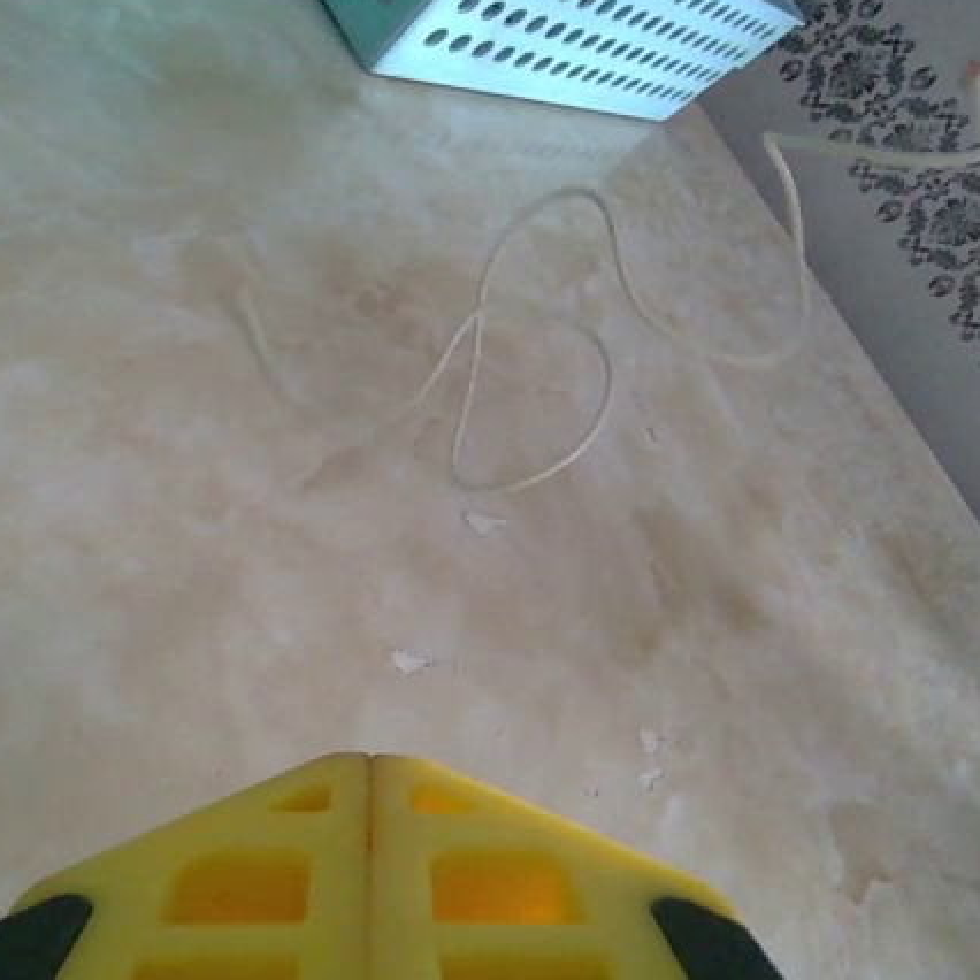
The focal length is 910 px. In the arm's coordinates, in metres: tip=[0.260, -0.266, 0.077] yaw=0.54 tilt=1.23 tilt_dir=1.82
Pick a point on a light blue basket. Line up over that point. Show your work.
Light blue basket: at (573, 10)
Where the gripper would land: (97, 909)
Offset right in the picture ≈ 0.095 m
Offset up in the picture ≈ 0.304 m
Picture right, in the arm's axes = (cos(yaw), sin(yaw)) = (cos(0.54), sin(0.54)) = (0.858, 0.514)
Picture up, in the arm's axes = (-sin(yaw), cos(yaw)) = (-0.514, 0.858)
Move = offset right × picture right + offset up × picture up = 0.095 × (0.858, 0.514) + 0.304 × (-0.514, 0.858) = (-0.075, 0.310) m
Target = tip + move = (0.260, -0.266) + (-0.075, 0.310) = (0.185, 0.044) m
Length of the move = √((-0.075)² + 0.310²) = 0.319 m
Lined up to begin with (within 0.02 m)? 0.319 ≥ 0.02, so no
